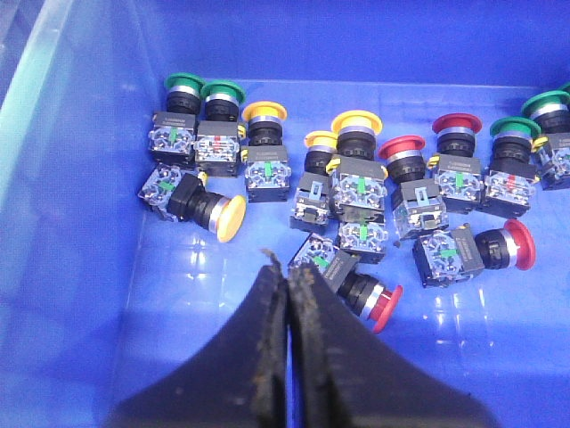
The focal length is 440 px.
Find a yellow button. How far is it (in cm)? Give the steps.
Location: (232, 214)
Edges: (220, 241), (242, 196)
Span in pixels = sqrt((242 - 220)^2 + (241 - 196)^2) = 50 px
Actual span: about 3.8 cm
Distance from the camera = focal length * actual span / span in pixels = 440 * 3.8 / 50 = 33.4 cm
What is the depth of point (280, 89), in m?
0.408
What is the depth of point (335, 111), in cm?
39.9
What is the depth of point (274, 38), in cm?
36.5
